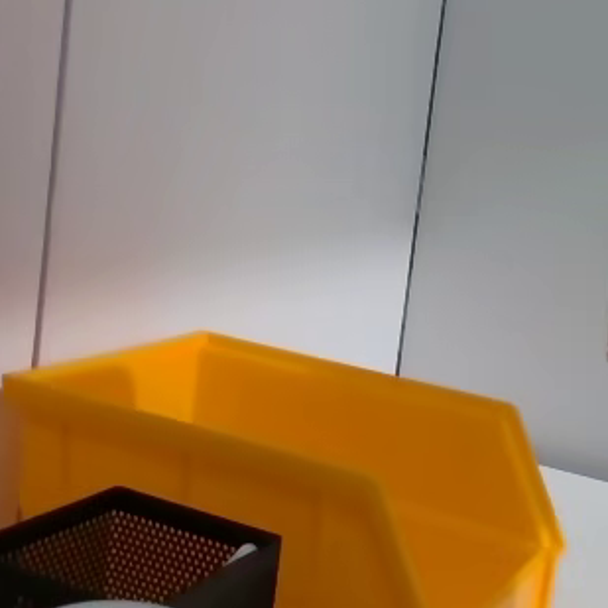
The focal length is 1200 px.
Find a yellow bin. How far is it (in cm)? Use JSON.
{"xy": [370, 540], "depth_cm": 44.6}
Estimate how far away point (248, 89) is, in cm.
67.8
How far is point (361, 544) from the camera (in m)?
0.45
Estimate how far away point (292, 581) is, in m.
0.47
